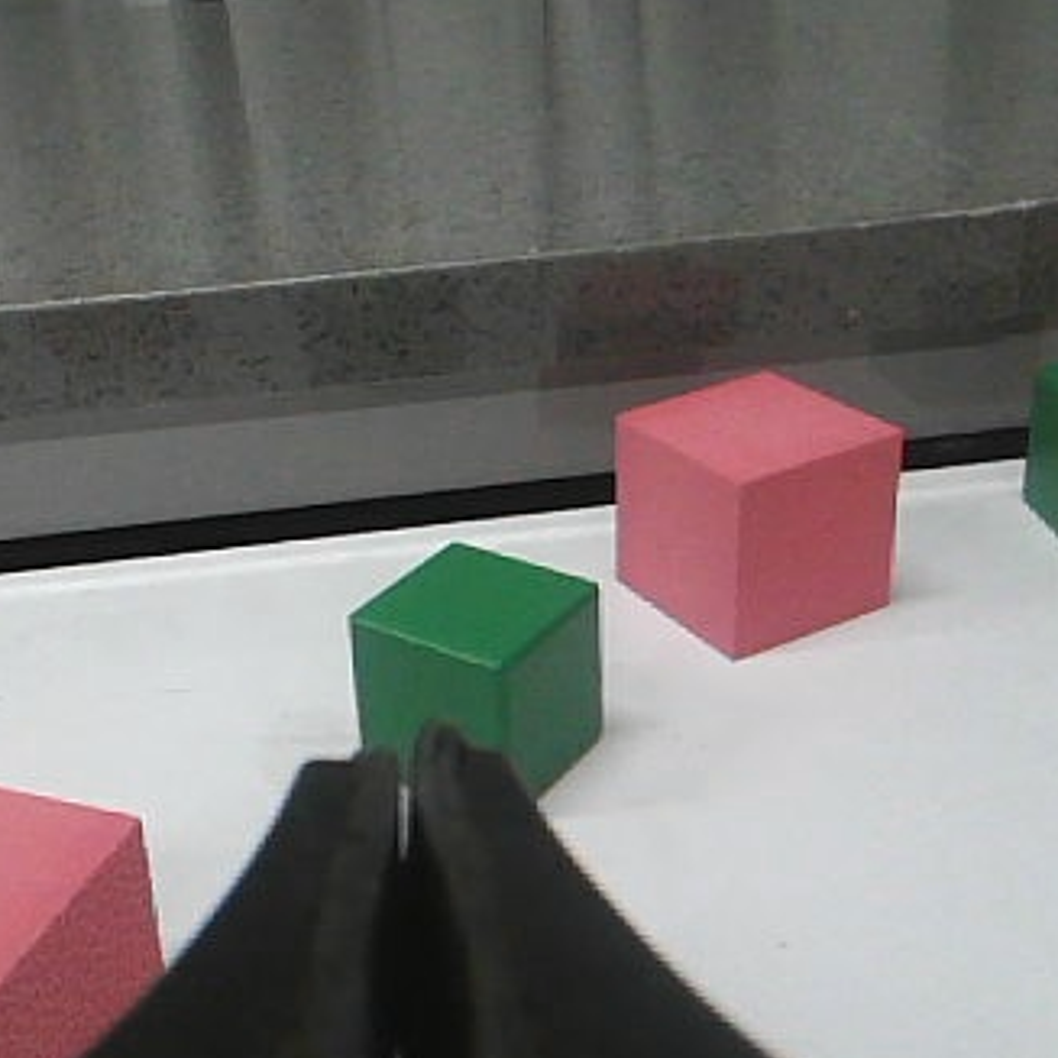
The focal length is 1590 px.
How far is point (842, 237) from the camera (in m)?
0.522
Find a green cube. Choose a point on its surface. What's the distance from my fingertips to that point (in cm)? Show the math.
Where the fingertips would meet: pixel (394, 950), depth ≈ 11.6 cm
Green cube: pixel (480, 642), depth ≈ 39.8 cm
Forward = object depth - fingertip depth = 39.8 - 11.6 = 28.2 cm
Right of the fingertips ≈ 2.1 cm
Down from the fingertips ≈ 0.3 cm
Total distance = √(forward² + right² + down²) = √(28.2² + 2.1² + 0.3²) = 28.3 cm
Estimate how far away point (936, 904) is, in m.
0.372
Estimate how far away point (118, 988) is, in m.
0.325
